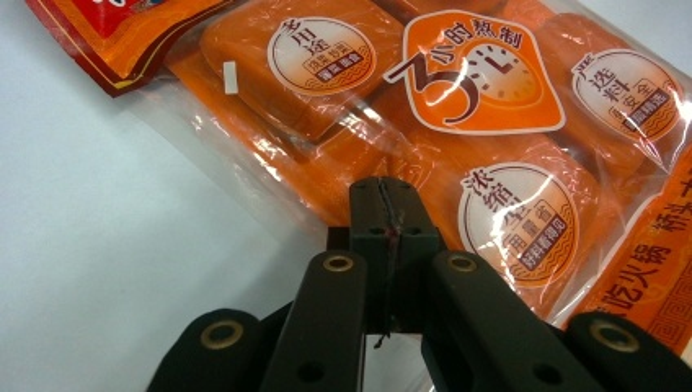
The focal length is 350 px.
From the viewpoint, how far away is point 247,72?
0.113 meters

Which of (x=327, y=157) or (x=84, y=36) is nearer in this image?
(x=327, y=157)

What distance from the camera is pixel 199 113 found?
0.127 meters

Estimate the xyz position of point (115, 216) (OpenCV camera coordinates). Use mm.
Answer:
(-72, 7, 110)

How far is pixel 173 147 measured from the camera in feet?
0.397

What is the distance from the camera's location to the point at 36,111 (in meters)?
0.121

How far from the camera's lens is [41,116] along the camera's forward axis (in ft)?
0.394

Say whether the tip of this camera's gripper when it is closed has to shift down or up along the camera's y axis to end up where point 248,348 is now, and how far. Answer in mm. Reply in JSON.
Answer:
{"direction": "down", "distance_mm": 17}

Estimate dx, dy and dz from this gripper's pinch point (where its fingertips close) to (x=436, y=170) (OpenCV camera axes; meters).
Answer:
(0.014, -0.013, -0.018)

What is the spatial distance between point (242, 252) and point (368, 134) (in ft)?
0.174

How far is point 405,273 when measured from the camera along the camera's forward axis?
7.6 centimetres

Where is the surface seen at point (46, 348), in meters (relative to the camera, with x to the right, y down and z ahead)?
(-0.081, 0.041, 0.095)

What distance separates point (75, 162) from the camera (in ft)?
0.378

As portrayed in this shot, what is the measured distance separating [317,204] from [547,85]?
0.285 feet

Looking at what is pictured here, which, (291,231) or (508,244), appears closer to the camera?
(508,244)

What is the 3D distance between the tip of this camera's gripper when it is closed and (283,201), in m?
0.031

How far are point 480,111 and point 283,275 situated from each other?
0.081m

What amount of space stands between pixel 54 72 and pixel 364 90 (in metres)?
0.113

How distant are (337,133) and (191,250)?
5.8cm

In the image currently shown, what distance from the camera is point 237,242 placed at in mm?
111

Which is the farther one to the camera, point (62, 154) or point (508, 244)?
point (62, 154)

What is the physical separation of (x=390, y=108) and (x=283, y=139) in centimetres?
3.3

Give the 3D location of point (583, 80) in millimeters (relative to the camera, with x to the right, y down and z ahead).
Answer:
(83, -40, 121)

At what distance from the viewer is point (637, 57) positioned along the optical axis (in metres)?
0.128

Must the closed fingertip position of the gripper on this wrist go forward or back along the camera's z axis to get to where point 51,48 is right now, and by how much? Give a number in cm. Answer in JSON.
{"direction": "forward", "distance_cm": 1.9}
